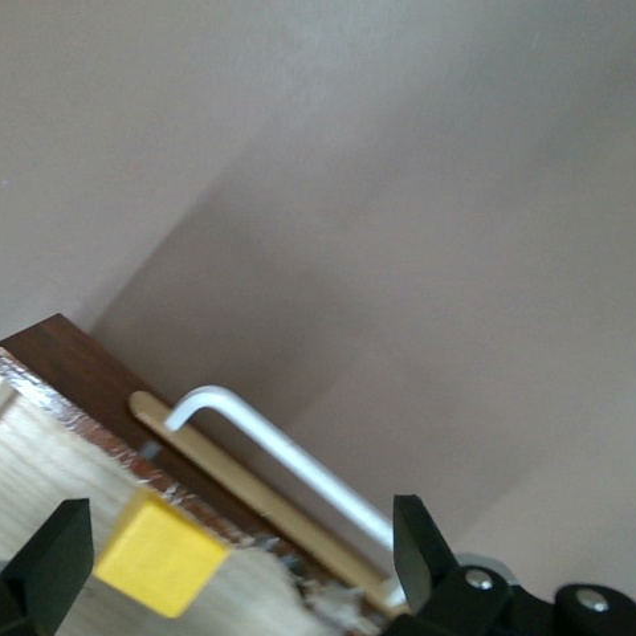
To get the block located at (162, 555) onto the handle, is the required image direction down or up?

Up

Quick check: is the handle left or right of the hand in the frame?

Right

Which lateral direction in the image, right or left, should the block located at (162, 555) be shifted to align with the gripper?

Right

